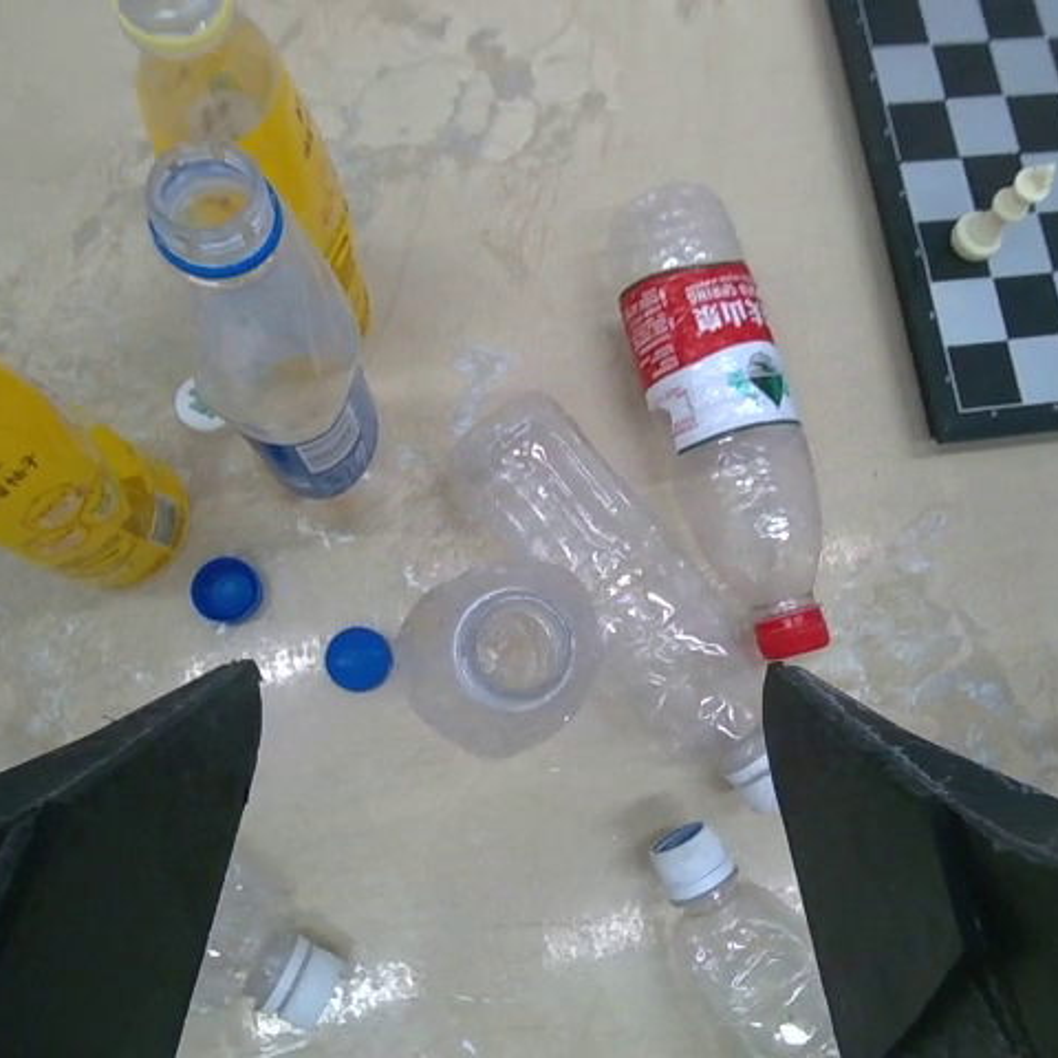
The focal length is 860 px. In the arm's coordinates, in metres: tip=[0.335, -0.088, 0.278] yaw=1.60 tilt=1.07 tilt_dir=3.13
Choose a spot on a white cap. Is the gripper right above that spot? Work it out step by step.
White cap: at (691, 860)
Going straight down, the gripper lands at: (497, 694)
Error right in the picture ≈ 0.085 m
Error up in the picture ≈ -0.062 m
Picture right, in the arm's axes = (cos(yaw), sin(yaw)) = (cos(1.60), sin(1.60)) = (-0.029, 1.000)
Picture up, in the arm's axes = (-sin(yaw), cos(yaw)) = (-1.000, -0.029)
Move = error right · picture right + error up · picture up = 0.085 · (-0.029, 1.000) + (-0.062) · (-1.000, -0.029) = (0.060, 0.087) m
Target = tip + move = (0.335, -0.088) + (0.060, 0.087) = (0.395, -0.001) m
Length of the move = √(0.060² + 0.087²) = 0.106 m
Lined up (within 0.02 m)? 0.106 ≥ 0.02, so no
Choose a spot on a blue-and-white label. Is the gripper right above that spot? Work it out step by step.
Blue-and-white label: at (318, 468)
Going straight down, the gripper lands at: (497, 694)
Error right in the picture ≈ -0.063 m
Error up in the picture ≈ 0.082 m
Picture right, in the arm's axes = (cos(yaw), sin(yaw)) = (cos(1.60), sin(1.60)) = (-0.029, 1.000)
Picture up, in the arm's axes = (-sin(yaw), cos(yaw)) = (-1.000, -0.029)
Move = error right · picture right + error up · picture up = -0.063 · (-0.029, 1.000) + 0.082 · (-1.000, -0.029) = (-0.080, -0.065) m
Target = tip + move = (0.335, -0.088) + (-0.080, -0.065) = (0.255, -0.153) m
Length of the move = √((-0.080)² + (-0.065)²) = 0.103 m
Lined up (within 0.02 m)? 0.103 ≥ 0.02, so no
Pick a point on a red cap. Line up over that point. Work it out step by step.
Red cap: at (794, 633)
Going straight down, the gripper lands at: (497, 694)
Error right in the picture ≈ 0.136 m
Error up in the picture ≈ 0.033 m
Picture right, in the arm's axes = (cos(yaw), sin(yaw)) = (cos(1.60), sin(1.60)) = (-0.029, 1.000)
Picture up, in the arm's axes = (-sin(yaw), cos(yaw)) = (-1.000, -0.029)
Move = error right · picture right + error up · picture up = 0.136 · (-0.029, 1.000) + 0.033 · (-1.000, -0.029) = (-0.037, 0.135) m
Target = tip + move = (0.335, -0.088) + (-0.037, 0.135) = (0.298, 0.047) m
Length of the move = √((-0.037)² + 0.135²) = 0.140 m
Lined up before the move (within 0.02 m)? 0.140 ≥ 0.02, so no
